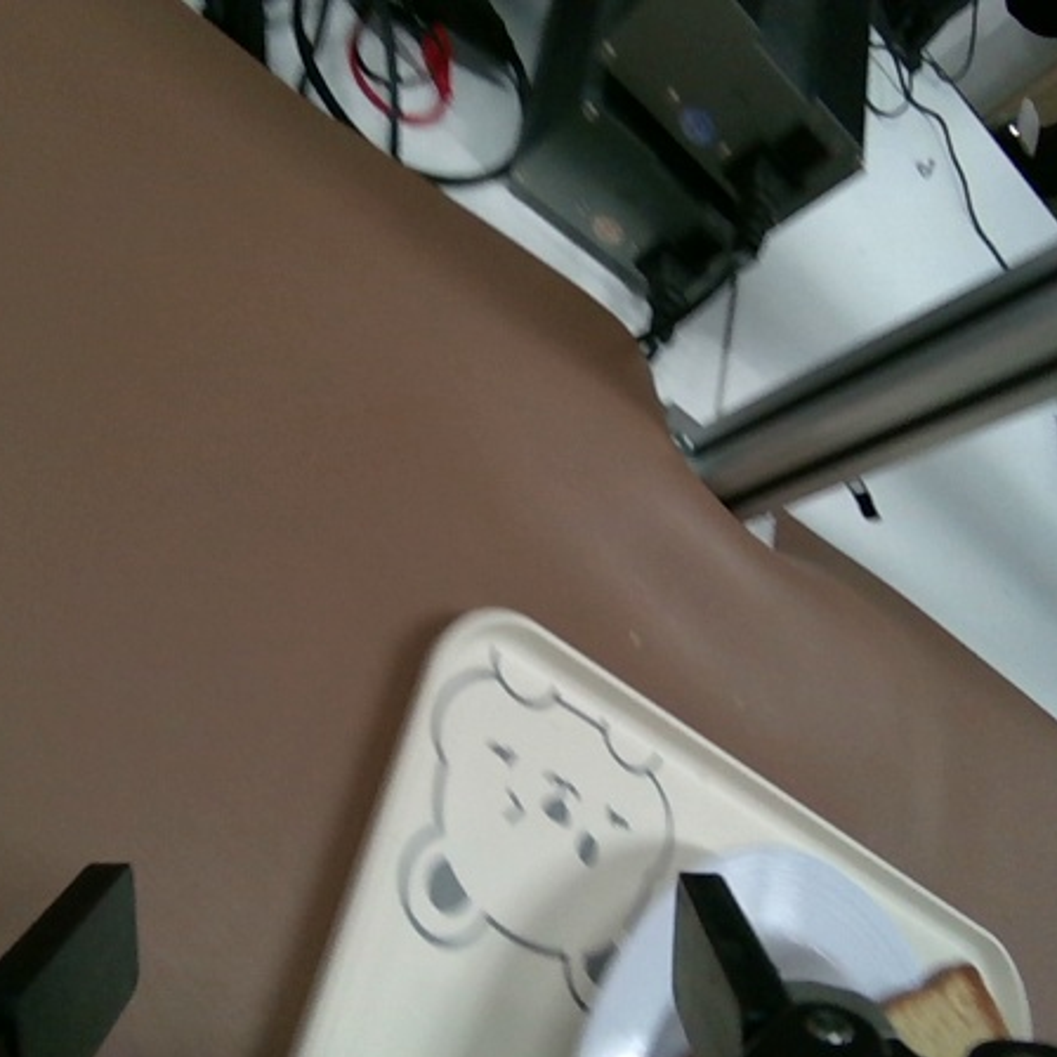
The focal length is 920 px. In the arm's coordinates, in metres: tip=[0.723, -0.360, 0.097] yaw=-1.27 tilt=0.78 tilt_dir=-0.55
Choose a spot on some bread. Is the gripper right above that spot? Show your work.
Bread: pixel (947, 1013)
Where the gripper would land: (198, 936)
Gap right in the picture ≈ 0.225 m
Gap up in the picture ≈ -0.027 m
Picture right, in the arm's axes = (cos(yaw), sin(yaw)) = (cos(-1.27), sin(-1.27)) = (0.296, -0.955)
Picture up, in the arm's axes = (-sin(yaw), cos(yaw)) = (0.955, 0.296)
Move = gap right × picture right + gap up × picture up = 0.225 × (0.296, -0.955) + (-0.027) × (0.955, 0.296) = (0.041, -0.223) m
Goal = tip + move = (0.723, -0.360) + (0.041, -0.223) = (0.764, -0.583) m
Distance to move = √(0.041² + (-0.223)²) = 0.227 m
Lined up (within 0.02 m)? 0.227 ≥ 0.02, so no
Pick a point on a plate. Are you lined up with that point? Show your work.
Plate: pixel (822, 930)
Where the gripper would land: (198, 936)
Gap right in the picture ≈ 0.233 m
Gap up in the picture ≈ 0.000 m
Picture right, in the arm's axes = (cos(yaw), sin(yaw)) = (cos(-1.27), sin(-1.27)) = (0.296, -0.955)
Picture up, in the arm's axes = (-sin(yaw), cos(yaw)) = (0.955, 0.296)
Move = gap right × picture right + gap up × picture up = 0.233 × (0.296, -0.955) + 0.000 × (0.955, 0.296) = (0.069, -0.223) m
Goal = tip + move = (0.723, -0.360) + (0.069, -0.223) = (0.792, -0.583) m
Distance to move = √(0.069² + (-0.223)²) = 0.233 m
Lined up (within 0.02 m)? 0.233 ≥ 0.02, so no
